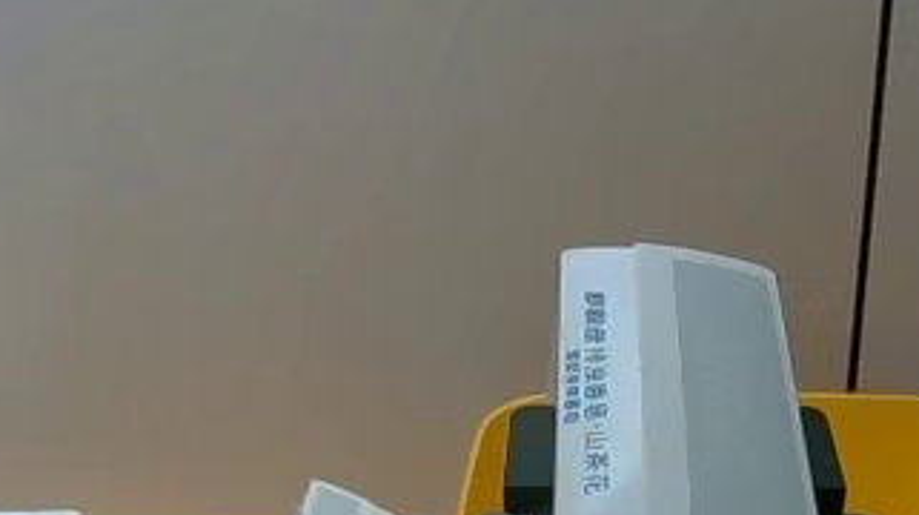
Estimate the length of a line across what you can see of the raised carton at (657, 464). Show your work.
Actual size ≈ 3.3 cm
Edges: (556, 464), (808, 464)
Size in the image = 808 − 556 = 252 px
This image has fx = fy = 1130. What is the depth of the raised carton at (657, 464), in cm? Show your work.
Distance from the camera = focal length × actual size / size in the image = 1130 × 3.3 / 252 = 14.8 cm
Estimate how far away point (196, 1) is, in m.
0.424
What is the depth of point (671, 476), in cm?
14.5
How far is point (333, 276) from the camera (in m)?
0.459
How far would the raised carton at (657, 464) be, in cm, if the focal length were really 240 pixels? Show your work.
Distance from the camera = focal length × actual size / size in the image = 240 × 3.3 / 252 = 3.1 cm
